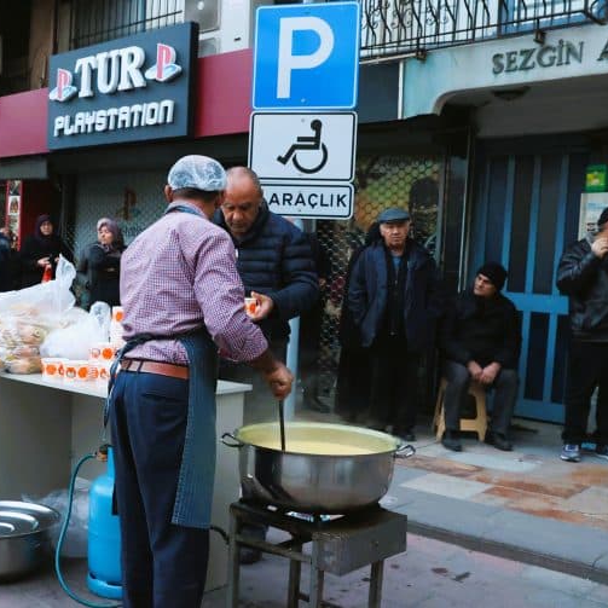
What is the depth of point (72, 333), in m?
4.58
